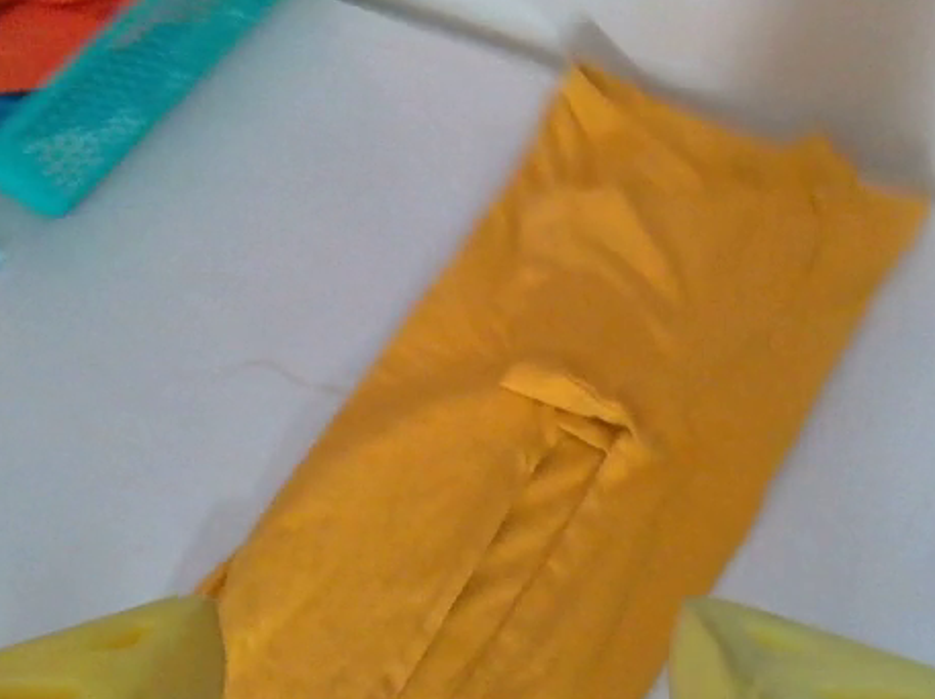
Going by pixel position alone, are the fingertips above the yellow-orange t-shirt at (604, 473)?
no

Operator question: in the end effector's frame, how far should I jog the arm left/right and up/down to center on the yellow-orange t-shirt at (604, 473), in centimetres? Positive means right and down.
8.5, 17.7

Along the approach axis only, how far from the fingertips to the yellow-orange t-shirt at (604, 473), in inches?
11.1

